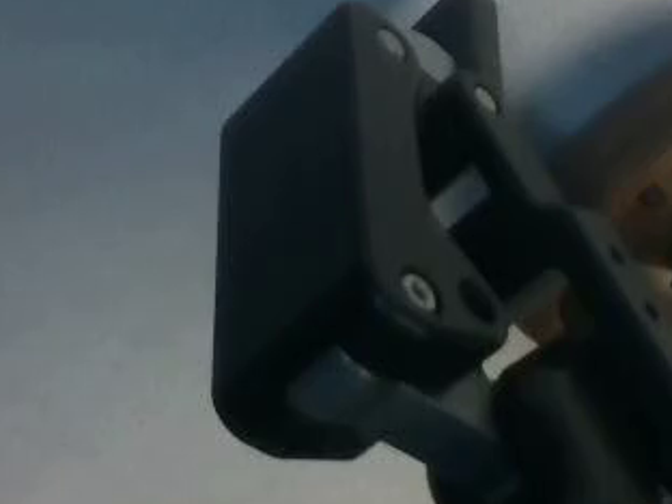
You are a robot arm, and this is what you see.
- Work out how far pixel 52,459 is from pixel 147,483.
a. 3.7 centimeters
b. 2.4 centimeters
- b
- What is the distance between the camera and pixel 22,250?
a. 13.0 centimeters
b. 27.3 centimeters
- b
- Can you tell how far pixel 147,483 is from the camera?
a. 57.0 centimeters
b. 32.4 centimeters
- b
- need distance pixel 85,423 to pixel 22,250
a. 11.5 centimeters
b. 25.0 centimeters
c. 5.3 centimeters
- c
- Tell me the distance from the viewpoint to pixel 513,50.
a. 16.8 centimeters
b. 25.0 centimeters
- b
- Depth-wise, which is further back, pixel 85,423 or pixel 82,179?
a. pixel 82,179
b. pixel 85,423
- b
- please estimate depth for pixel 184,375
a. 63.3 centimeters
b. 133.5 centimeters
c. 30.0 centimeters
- c
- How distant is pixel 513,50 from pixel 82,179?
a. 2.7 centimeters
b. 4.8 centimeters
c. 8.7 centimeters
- c
